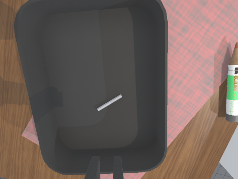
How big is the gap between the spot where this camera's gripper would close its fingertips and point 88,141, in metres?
0.165

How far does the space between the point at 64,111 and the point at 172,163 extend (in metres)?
0.223

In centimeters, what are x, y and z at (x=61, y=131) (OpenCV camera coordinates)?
(-10.3, 7.5, 26.5)

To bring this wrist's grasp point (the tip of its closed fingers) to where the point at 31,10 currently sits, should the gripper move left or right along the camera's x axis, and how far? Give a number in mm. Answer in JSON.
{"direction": "left", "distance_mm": 99}

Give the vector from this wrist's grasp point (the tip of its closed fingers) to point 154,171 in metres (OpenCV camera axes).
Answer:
(0.078, 0.097, 0.172)

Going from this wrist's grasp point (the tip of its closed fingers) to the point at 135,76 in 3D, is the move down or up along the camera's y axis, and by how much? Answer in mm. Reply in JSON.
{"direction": "up", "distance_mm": 82}

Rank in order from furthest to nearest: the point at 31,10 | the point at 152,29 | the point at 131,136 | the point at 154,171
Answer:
the point at 154,171
the point at 131,136
the point at 152,29
the point at 31,10

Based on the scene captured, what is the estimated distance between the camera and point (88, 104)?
0.252 metres

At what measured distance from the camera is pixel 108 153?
25.9 cm

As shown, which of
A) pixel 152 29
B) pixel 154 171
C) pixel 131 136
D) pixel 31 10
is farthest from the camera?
pixel 154 171

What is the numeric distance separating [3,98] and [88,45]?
18.1 cm

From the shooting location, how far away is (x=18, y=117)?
0.268m

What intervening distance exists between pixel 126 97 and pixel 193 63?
12.0 centimetres

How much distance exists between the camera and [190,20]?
0.220 meters

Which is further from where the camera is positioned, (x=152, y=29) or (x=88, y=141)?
(x=88, y=141)

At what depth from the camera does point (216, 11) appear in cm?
21.6

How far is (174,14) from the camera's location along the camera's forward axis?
0.218 m

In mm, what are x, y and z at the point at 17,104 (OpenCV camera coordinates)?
(-181, 26, 261)

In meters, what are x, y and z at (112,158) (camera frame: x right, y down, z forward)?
(-0.012, 0.115, 0.246)

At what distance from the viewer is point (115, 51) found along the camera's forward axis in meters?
0.230

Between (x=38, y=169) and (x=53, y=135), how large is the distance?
0.355ft

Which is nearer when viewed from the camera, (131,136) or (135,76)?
(135,76)

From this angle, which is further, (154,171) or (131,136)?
(154,171)

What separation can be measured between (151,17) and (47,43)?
0.539 ft

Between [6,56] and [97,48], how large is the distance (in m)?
0.152

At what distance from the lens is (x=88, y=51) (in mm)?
231

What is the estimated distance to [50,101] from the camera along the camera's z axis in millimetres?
245
